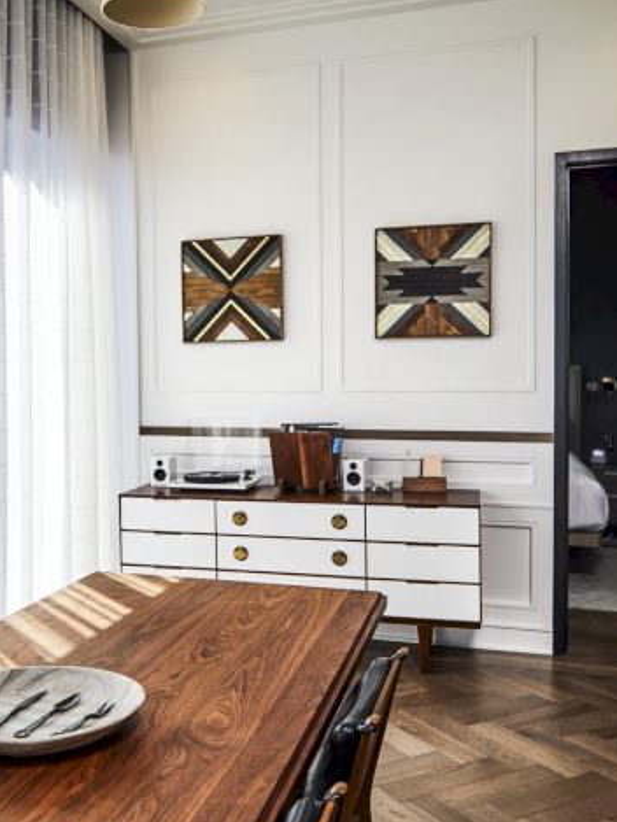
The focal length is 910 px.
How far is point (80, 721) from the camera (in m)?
1.24
